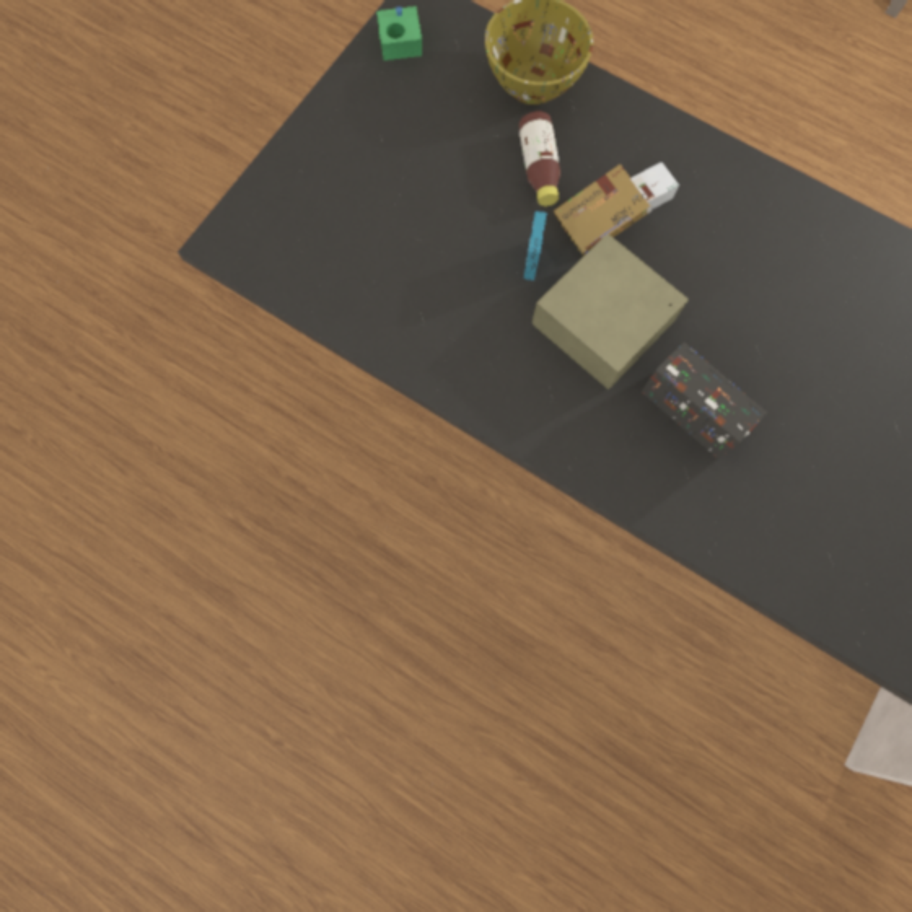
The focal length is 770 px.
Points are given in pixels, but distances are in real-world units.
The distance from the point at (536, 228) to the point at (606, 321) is 16.4 cm.
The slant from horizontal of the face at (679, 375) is 1 degree.
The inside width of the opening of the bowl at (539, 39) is 15.2 cm.
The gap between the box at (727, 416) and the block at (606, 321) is 3.6 cm.
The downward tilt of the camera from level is 75 degrees.
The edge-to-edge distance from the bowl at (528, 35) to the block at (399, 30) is 11.4 cm.
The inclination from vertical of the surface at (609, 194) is 72 degrees.
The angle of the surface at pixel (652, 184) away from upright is 90 degrees.
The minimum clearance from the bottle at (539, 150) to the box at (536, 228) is 5.5 cm.
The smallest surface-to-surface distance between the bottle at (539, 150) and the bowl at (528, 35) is 2.2 cm.
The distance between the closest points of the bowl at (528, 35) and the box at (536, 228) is 20.5 cm.
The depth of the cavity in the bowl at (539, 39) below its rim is 8.5 cm.
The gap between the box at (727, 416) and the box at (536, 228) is 22.8 cm.
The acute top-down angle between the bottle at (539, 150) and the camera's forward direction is 8 degrees.
